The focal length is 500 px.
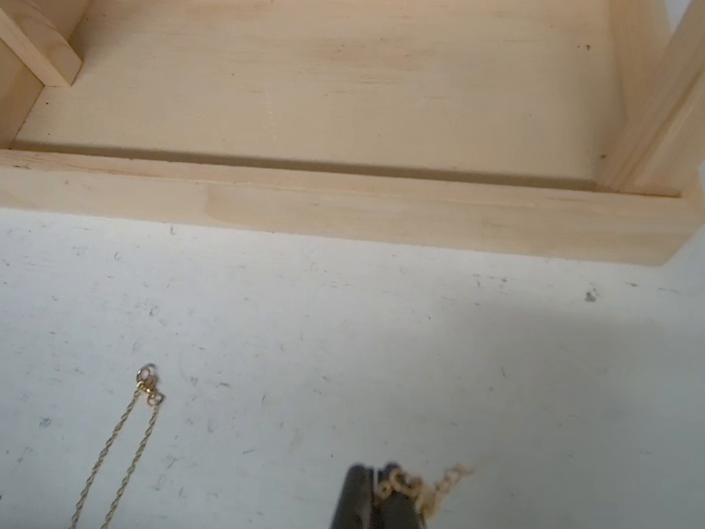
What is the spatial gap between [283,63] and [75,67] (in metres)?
0.110

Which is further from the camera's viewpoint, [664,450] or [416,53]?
[416,53]

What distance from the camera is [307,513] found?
0.570 ft

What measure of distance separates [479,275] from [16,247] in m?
0.201

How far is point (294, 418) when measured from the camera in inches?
7.29

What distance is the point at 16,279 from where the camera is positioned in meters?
0.221

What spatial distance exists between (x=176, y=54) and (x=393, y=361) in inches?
7.38

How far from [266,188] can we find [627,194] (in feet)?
0.404

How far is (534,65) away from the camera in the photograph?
227 millimetres

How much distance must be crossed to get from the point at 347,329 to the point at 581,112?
13.6cm

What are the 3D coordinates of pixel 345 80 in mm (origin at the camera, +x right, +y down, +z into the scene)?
(-3, -84, 238)

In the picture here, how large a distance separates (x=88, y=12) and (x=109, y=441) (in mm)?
222

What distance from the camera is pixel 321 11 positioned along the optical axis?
257 mm

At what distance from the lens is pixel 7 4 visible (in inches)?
8.50

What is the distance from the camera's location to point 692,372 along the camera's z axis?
0.567 ft

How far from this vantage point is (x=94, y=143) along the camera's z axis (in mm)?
242

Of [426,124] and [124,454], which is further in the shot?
[426,124]

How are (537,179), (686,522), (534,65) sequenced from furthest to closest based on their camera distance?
(534,65) > (537,179) > (686,522)

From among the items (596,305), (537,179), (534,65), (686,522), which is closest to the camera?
(686,522)

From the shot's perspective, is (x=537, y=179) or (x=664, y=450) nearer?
(x=664, y=450)

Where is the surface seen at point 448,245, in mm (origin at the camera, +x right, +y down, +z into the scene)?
(39, -8, 199)

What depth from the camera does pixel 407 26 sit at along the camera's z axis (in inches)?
9.67

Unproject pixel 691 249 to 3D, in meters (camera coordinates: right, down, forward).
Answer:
(0.131, -0.006, 0.188)
